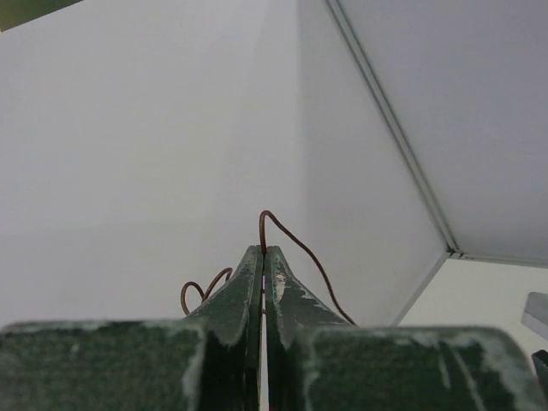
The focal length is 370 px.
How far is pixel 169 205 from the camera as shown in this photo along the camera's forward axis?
26.39 inches

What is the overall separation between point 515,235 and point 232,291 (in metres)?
1.02

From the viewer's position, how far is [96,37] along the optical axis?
0.62 m

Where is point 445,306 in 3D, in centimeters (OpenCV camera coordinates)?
(41.2, 24.2, 88.8)

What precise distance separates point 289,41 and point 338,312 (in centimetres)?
62.2

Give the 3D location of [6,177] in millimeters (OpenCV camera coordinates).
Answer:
(-403, -42, 548)

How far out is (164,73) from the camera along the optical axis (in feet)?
2.20

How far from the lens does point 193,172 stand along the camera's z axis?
27.31 inches

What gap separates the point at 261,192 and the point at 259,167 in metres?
0.05

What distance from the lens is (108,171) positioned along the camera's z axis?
2.033 ft

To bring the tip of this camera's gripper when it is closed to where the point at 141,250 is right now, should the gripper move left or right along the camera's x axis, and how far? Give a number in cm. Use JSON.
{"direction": "left", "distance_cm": 22.7}

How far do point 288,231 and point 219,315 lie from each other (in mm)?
717

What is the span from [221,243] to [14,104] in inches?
16.02

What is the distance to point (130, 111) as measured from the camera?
2.101ft

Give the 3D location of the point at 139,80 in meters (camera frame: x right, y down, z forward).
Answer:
(-0.238, -0.220, 0.649)

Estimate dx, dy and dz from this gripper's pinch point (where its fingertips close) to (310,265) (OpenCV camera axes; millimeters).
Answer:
(84, 115, 674)

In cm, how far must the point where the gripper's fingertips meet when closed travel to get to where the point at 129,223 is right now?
54.3

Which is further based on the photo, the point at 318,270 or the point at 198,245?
the point at 318,270

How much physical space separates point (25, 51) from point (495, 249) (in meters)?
1.12

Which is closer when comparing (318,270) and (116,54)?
(116,54)

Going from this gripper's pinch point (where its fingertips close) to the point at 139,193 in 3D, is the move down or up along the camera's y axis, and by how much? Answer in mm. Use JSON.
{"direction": "up", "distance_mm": 41}

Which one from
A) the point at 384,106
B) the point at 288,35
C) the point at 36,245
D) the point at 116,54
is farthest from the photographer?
the point at 384,106

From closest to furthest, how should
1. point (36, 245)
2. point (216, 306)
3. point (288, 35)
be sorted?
point (216, 306) < point (36, 245) < point (288, 35)

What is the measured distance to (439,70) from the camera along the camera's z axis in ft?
2.63

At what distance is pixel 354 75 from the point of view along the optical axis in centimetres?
91.3

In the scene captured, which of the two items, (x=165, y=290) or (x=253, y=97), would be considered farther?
(x=253, y=97)

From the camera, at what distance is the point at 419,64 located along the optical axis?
825mm
